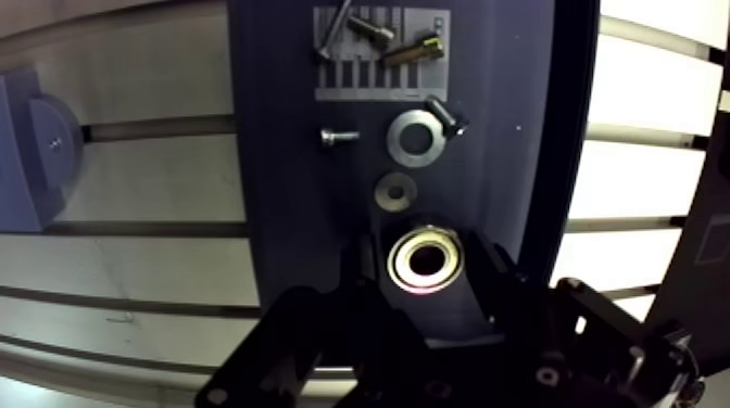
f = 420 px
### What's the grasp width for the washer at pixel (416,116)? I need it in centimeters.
A grasp on the washer at pixel (416,116) requires a jaw opening of about 2 cm.

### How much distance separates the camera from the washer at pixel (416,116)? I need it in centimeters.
The washer at pixel (416,116) has a depth from the camera of 15 cm.

